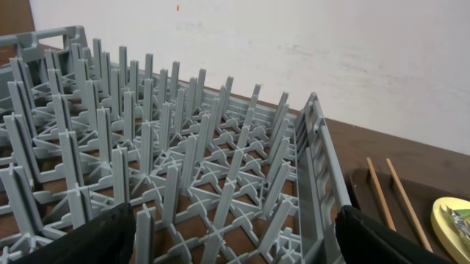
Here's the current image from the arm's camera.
> Does the yellow plate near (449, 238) sit on the left-hand side of the gripper in this picture? True or false?
false
> Is the yellow plate beyond where the jaws end up after a 8.3 centimeters advance along their pointing direction? True or false?
true
